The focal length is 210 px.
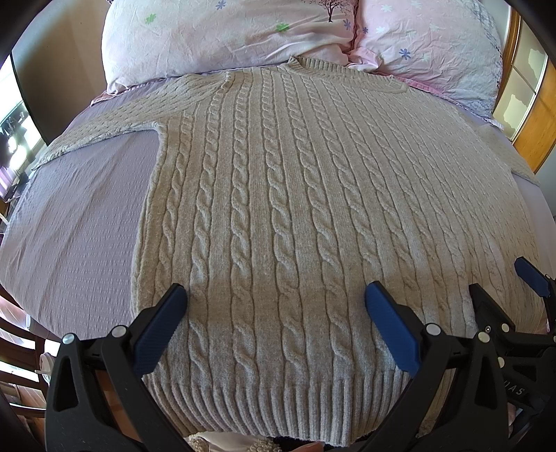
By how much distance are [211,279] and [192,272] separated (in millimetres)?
14

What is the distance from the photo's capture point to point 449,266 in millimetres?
116

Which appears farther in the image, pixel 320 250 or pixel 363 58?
pixel 363 58

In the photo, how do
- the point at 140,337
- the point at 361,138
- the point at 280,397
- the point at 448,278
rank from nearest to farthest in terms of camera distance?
the point at 140,337 → the point at 280,397 → the point at 448,278 → the point at 361,138

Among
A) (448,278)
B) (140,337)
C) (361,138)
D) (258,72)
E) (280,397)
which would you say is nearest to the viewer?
(140,337)

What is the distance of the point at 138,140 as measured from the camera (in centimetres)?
19.2

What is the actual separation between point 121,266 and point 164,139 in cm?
13.1

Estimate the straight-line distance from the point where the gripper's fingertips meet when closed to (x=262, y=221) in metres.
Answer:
0.040

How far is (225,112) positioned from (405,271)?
0.745ft

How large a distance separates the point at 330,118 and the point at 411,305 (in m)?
0.191

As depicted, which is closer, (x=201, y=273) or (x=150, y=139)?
(x=201, y=273)

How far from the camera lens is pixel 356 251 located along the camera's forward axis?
0.125m

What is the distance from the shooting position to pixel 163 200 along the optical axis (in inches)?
5.65

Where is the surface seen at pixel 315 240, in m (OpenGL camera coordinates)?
(0.023, -0.008, -0.129)

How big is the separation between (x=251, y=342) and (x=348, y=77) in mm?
392

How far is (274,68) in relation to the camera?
283 mm

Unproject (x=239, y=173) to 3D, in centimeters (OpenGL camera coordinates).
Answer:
(-2.9, 4.1, -15.8)

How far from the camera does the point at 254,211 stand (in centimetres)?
13.9

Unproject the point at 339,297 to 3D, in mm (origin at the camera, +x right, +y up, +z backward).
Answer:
(35, -40, -111)

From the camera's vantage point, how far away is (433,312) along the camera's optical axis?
101mm

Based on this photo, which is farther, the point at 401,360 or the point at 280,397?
the point at 280,397

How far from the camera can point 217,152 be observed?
0.560 ft

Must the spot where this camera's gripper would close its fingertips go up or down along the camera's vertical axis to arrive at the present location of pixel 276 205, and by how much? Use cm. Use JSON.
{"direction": "up", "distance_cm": 4.9}

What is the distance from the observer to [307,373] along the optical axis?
0.298 feet

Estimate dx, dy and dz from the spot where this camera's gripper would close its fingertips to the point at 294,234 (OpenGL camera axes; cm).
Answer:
(1.1, 3.0, 0.0)

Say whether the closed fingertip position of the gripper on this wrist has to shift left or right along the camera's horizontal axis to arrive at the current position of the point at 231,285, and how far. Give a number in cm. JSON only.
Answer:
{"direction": "left", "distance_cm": 2.5}

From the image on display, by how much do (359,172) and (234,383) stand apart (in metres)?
0.169
